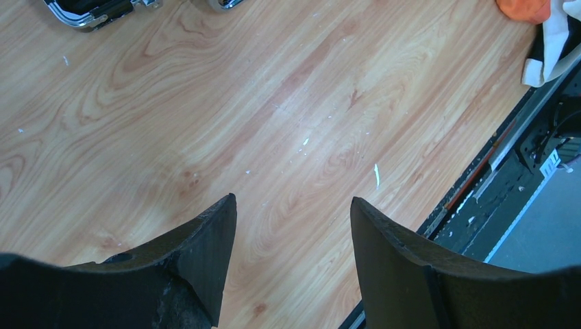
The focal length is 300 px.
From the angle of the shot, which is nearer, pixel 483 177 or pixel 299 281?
pixel 299 281

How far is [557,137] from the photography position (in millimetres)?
469

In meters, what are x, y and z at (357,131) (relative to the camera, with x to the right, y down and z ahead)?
(0.072, -0.041, 0.343)

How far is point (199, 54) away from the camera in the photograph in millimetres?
265

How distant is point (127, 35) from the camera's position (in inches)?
9.53

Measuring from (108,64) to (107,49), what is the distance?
0.011 metres

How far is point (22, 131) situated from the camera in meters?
0.228

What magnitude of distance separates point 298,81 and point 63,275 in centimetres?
28.6

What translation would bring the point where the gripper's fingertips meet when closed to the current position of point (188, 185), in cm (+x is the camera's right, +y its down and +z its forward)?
(-10.1, 0.0, 13.3)

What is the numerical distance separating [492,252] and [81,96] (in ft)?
1.919

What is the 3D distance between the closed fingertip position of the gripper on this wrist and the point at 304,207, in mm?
189

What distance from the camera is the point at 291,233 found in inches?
13.19

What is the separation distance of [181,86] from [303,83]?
0.389 ft

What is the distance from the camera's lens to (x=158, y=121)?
0.263 m

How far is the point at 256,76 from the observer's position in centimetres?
28.8

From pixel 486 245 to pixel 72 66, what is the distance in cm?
57.3

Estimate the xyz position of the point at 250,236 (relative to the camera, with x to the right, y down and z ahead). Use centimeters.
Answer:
(-4.9, 7.3, 31.7)

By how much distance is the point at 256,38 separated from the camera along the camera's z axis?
0.922ft

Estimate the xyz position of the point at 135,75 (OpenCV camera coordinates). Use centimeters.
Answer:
(-13.6, -7.8, 24.9)

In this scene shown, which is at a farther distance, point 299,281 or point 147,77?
point 299,281

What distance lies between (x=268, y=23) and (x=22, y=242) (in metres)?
0.284

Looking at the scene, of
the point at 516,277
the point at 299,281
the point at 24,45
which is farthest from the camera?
the point at 299,281

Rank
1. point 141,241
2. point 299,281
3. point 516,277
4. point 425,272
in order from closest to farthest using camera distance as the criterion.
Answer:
1. point 516,277
2. point 425,272
3. point 141,241
4. point 299,281

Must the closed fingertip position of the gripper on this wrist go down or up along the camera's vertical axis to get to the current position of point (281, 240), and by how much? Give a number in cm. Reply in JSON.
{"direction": "down", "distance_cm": 6.5}

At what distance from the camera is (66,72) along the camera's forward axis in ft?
0.759

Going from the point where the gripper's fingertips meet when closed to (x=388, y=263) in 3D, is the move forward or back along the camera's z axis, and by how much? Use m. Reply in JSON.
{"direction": "back", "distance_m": 0.060}

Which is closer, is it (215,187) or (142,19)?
(142,19)
